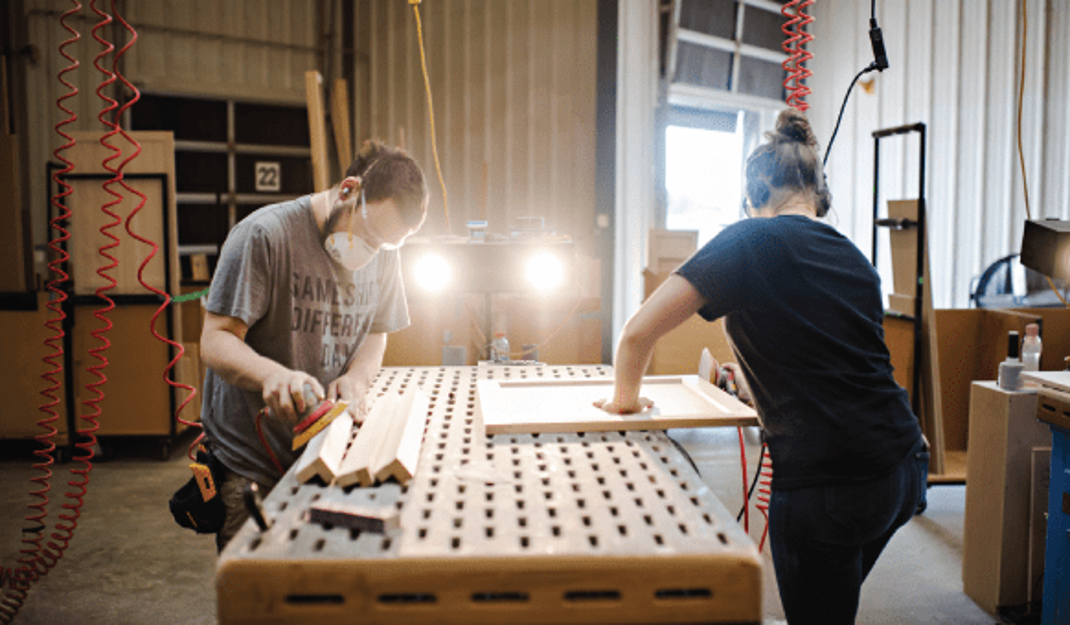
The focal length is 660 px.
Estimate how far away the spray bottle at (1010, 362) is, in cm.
208.6
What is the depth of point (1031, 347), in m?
2.635
